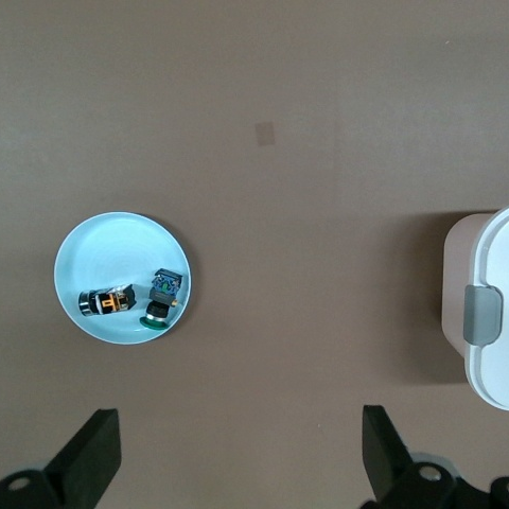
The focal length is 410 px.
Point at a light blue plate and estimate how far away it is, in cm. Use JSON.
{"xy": [116, 248], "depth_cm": 56.3}
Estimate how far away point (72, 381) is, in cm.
59.8
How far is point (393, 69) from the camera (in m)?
0.529
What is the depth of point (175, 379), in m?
0.600
